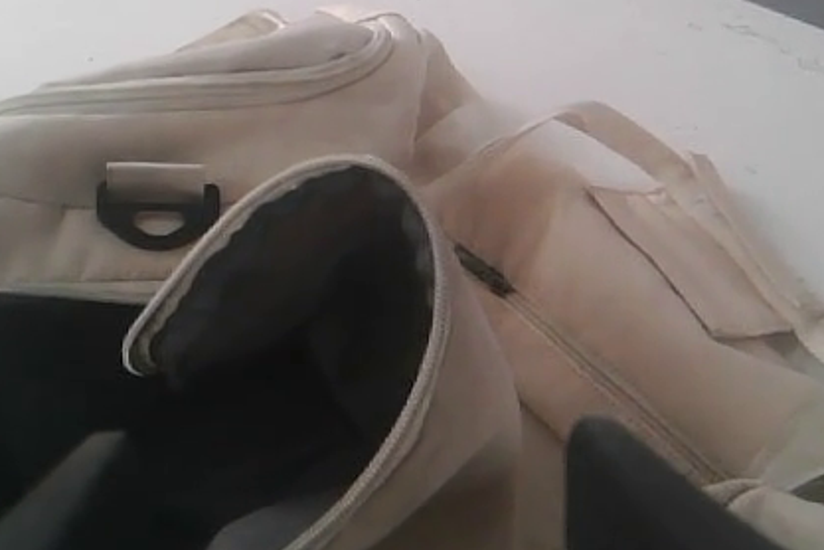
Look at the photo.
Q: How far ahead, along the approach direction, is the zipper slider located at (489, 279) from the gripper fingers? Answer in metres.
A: About 0.352 m along the axis.
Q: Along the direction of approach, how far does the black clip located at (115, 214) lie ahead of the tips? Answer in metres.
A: I'd say 0.264 m.
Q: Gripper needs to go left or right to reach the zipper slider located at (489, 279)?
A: That's right.
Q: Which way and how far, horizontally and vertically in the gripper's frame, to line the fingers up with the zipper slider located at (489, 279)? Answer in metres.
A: It's 0.080 m to the right and 0.113 m down in the gripper's frame.
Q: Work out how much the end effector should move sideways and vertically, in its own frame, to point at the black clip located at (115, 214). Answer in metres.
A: To center the black clip located at (115, 214) on the tool axis, the gripper moves 0.085 m to the left and 0.048 m down.
